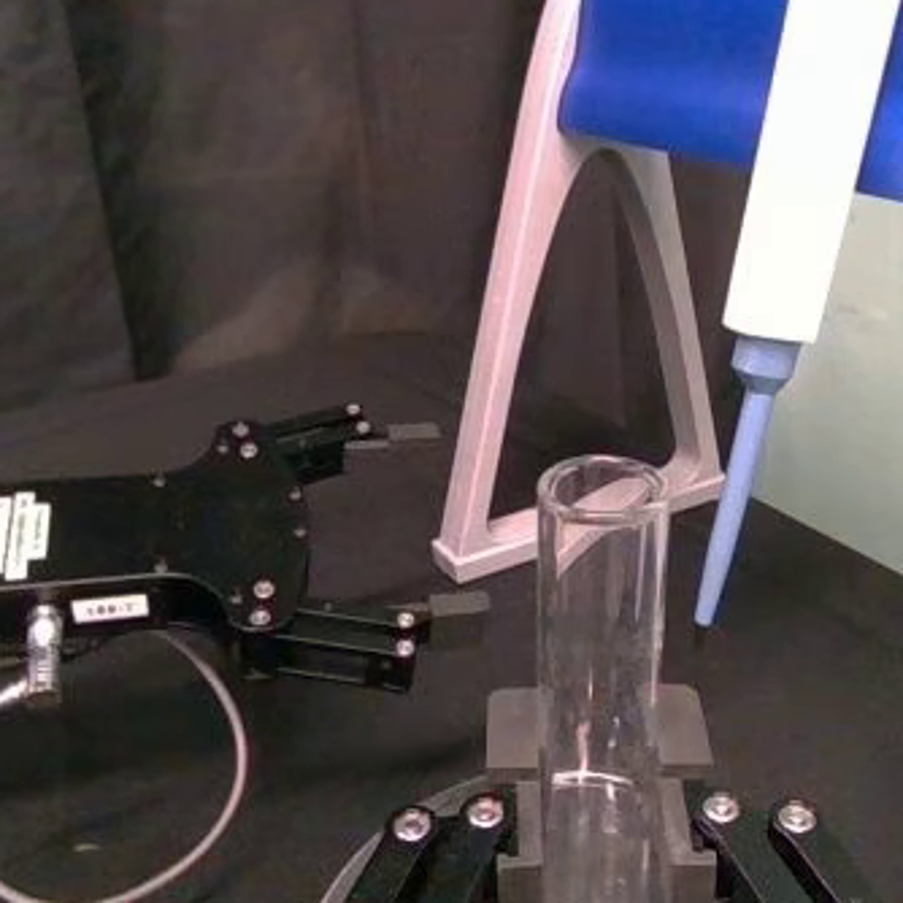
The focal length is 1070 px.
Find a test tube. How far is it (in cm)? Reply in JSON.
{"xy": [596, 858], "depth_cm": 14.0}
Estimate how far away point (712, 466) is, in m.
0.577
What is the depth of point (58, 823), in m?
0.362
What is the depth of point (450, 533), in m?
0.511
